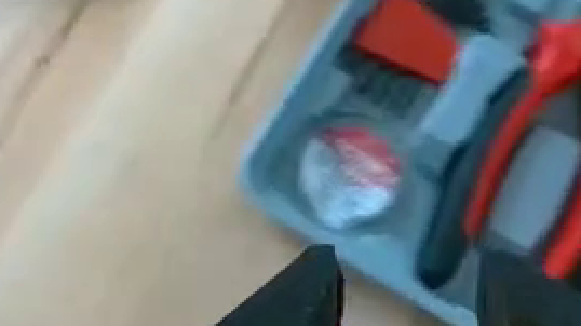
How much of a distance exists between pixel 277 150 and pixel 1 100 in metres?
0.100

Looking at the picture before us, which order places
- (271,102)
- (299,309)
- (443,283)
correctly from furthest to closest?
(271,102), (443,283), (299,309)

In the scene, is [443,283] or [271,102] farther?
[271,102]

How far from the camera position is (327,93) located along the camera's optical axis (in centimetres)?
23.4

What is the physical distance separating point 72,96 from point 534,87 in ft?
0.523

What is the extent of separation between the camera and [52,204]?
0.239 metres

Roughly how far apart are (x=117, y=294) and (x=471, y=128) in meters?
0.128

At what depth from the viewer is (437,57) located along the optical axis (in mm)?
240

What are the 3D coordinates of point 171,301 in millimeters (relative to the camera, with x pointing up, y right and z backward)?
(-45, -38, -231)

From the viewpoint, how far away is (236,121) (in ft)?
0.814

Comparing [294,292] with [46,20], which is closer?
[294,292]

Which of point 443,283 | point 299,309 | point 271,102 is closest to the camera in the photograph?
point 299,309

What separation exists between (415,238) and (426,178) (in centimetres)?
2.2

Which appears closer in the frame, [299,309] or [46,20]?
[299,309]

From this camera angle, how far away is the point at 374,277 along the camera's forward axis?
21.2cm

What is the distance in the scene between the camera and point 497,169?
225 millimetres

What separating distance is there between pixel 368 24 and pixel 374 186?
0.057 m

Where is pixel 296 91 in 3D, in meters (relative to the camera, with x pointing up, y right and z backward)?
(0.023, 0.002, -0.227)

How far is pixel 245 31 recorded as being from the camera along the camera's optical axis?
0.258m

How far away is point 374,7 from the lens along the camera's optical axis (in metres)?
0.241

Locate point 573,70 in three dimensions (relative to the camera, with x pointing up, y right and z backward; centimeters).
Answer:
(3.2, 9.7, -23.1)

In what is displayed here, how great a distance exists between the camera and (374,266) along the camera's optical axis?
213mm
